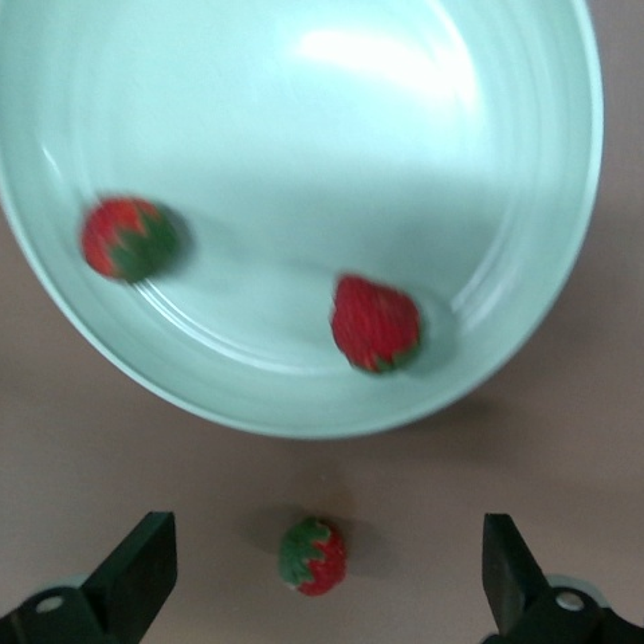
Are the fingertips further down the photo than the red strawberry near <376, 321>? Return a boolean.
True
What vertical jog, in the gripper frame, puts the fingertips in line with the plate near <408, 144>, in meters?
0.123 up
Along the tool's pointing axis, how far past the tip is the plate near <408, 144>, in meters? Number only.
0.024
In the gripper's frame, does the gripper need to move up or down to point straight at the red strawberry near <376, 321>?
up
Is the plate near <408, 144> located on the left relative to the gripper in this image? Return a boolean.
False
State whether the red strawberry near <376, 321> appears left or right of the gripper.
right
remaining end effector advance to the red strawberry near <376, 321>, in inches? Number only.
0.6
